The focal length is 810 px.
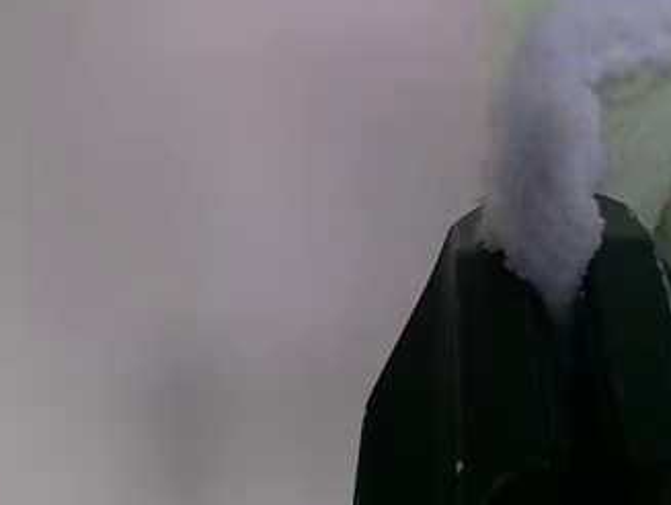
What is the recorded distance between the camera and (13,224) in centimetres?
11.5

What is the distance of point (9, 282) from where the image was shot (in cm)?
11.3

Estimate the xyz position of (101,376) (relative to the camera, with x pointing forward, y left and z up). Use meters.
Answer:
(0.112, 0.030, -0.016)

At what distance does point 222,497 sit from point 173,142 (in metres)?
0.05

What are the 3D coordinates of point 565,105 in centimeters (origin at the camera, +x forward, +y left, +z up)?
(7.6, -2.2, 1.4)

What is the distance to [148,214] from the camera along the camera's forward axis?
4.63 inches

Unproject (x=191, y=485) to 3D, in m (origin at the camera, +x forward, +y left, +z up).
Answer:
(0.110, 0.018, -0.030)

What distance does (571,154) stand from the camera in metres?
0.07

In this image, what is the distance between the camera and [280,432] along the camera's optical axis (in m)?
0.11

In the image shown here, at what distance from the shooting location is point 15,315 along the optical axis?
0.369 feet

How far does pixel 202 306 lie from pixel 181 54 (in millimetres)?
38

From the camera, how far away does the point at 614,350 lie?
6.2 cm

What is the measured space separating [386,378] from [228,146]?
6.5cm

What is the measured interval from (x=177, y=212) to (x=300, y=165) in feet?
0.06

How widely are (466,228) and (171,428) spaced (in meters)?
0.06

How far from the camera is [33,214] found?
11.5 centimetres

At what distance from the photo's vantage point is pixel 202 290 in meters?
0.12
